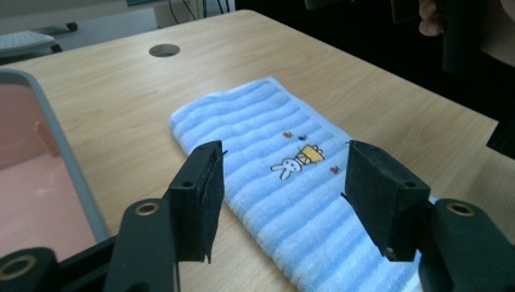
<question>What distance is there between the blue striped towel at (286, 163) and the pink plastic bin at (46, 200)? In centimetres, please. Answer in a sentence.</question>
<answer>As the crow flies, the blue striped towel at (286, 163) to the pink plastic bin at (46, 200) is 21 centimeters.</answer>
